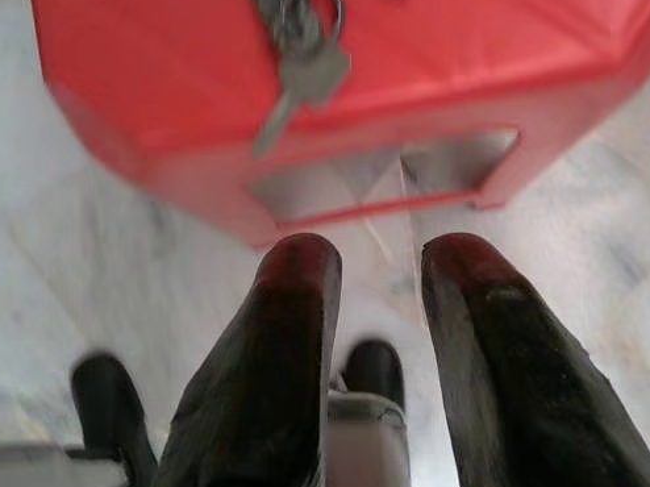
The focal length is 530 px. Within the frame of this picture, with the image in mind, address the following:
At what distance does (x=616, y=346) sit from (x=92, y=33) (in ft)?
2.104

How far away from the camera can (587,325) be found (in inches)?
24.72

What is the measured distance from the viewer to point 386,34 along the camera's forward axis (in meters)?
0.201

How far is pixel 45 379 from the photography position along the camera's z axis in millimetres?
690

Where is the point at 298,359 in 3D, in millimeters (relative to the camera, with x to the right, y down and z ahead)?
(-3, 14, 65)

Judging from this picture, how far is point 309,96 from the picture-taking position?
205 mm

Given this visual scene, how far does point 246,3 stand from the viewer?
20.5cm

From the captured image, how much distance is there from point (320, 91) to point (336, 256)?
114mm

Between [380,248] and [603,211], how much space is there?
0.275 m

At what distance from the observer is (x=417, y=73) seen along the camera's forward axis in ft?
0.662

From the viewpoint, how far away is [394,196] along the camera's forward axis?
640 millimetres

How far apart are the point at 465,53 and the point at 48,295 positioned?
2.117 feet

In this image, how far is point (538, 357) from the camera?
6.2 centimetres

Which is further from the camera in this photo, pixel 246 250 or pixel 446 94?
pixel 246 250

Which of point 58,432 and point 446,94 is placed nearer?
point 446,94

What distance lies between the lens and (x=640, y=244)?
0.622 metres

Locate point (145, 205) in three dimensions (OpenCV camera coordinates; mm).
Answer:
(-222, -47, 672)

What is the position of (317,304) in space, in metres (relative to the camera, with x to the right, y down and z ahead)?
(-0.001, 0.009, 0.076)

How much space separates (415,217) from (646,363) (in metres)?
0.331

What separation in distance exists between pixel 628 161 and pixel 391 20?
1.788 feet
